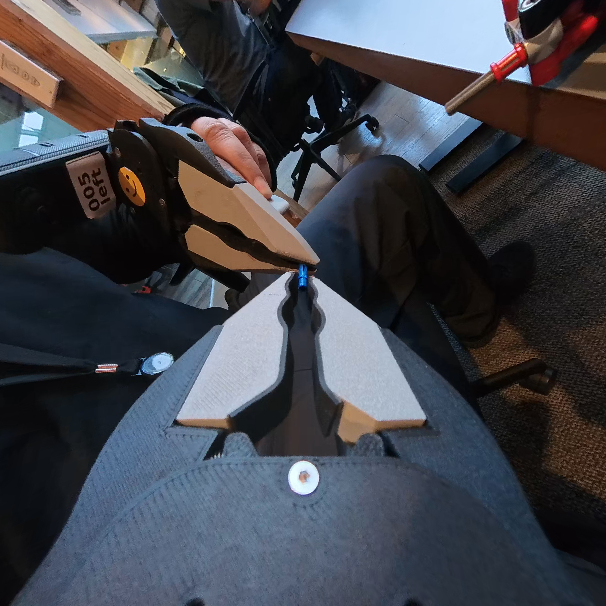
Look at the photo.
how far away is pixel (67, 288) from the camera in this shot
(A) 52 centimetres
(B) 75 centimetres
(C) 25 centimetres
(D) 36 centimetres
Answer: C
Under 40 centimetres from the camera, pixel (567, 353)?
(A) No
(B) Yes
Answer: A
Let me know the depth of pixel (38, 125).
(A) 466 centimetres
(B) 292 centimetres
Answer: B
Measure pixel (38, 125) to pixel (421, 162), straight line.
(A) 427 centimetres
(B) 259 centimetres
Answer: A
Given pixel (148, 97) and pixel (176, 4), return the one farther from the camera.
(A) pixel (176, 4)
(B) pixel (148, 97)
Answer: A
